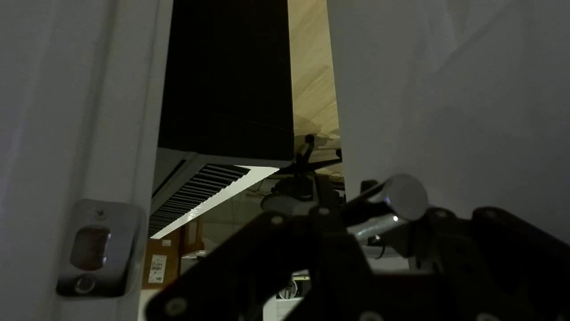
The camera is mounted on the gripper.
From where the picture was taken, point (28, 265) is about 17.6 centimeters away.
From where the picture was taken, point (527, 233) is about 11.2 centimeters away.
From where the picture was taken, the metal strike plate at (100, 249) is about 19.9 centimeters away.
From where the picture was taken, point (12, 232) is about 17.7 centimeters away.
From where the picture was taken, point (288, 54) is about 73.5 centimeters away.
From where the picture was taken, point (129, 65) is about 24.6 centimeters away.
